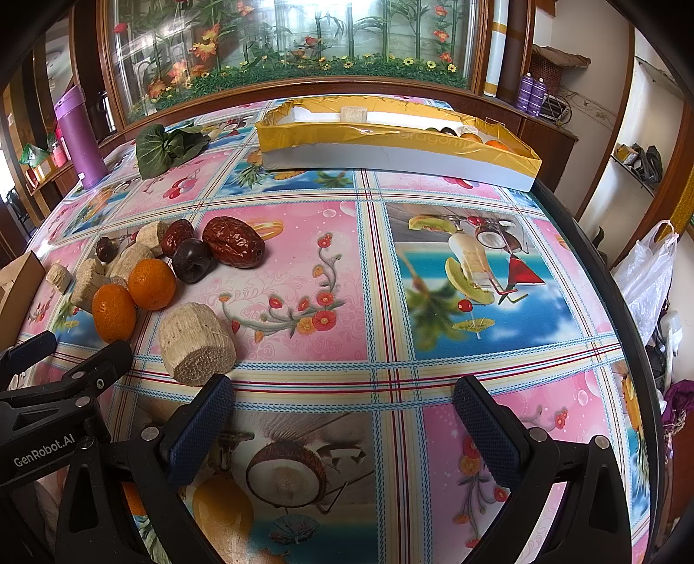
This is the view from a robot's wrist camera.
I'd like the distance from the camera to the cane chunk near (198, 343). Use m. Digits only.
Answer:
0.096
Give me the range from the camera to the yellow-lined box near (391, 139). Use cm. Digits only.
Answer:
19.8
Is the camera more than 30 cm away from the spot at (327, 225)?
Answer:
No
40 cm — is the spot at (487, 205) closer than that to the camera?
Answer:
Yes
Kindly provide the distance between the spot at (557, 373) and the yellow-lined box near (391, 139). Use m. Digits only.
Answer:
0.216
